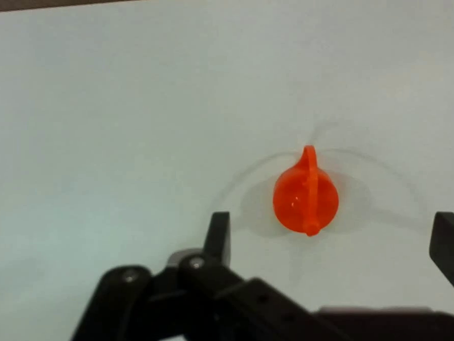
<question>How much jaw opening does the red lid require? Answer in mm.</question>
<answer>42 millimetres</answer>
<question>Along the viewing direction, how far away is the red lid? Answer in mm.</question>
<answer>225 millimetres</answer>
